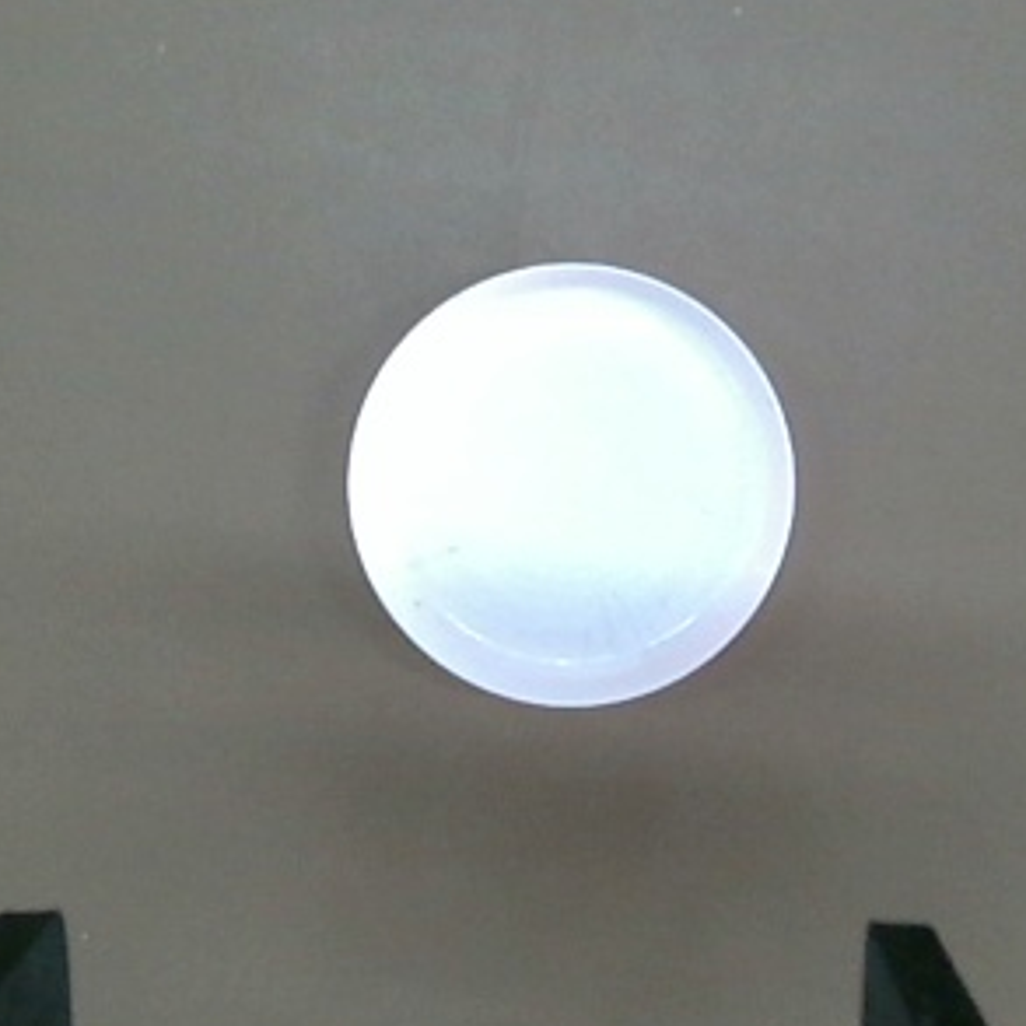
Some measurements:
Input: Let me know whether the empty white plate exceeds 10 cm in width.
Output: Yes
